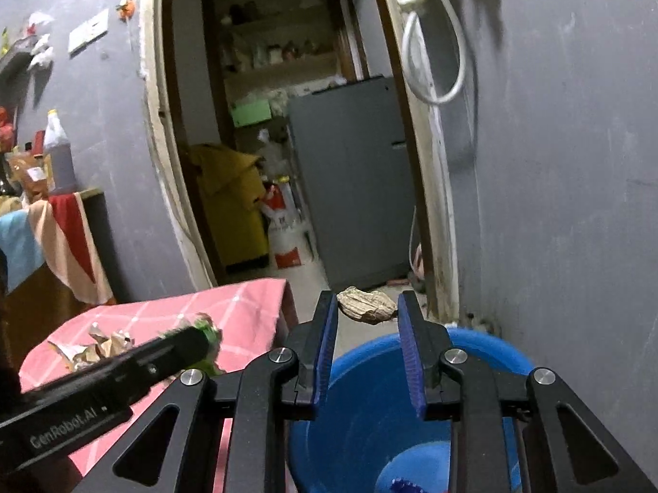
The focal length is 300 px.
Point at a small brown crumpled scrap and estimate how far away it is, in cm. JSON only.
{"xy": [367, 306], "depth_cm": 11.8}
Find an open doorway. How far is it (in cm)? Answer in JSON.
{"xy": [293, 141], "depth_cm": 105.6}
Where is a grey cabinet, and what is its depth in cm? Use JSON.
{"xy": [352, 181], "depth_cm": 112.3}
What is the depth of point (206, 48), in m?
1.553
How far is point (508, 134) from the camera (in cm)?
60.6
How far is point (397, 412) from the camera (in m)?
0.391
